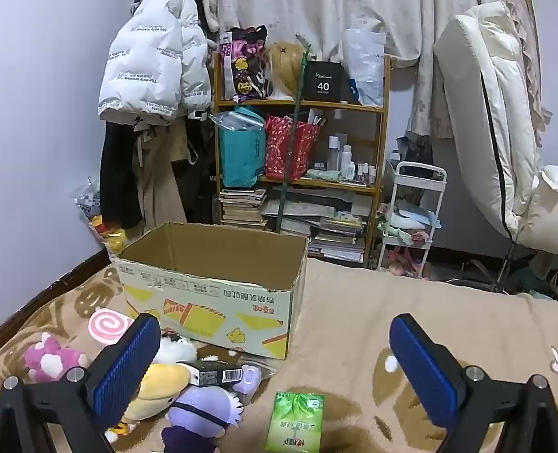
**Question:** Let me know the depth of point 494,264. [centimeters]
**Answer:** Roughly 120.8 centimeters from the viewpoint.

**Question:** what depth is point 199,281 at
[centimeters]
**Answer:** Maybe 29.4 centimeters.

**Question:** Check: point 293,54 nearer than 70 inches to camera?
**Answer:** yes

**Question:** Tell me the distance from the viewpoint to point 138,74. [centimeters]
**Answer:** 69.5 centimeters.

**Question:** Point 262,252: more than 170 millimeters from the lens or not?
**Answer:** yes

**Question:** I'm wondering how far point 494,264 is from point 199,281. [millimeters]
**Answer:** ~1636 millimeters

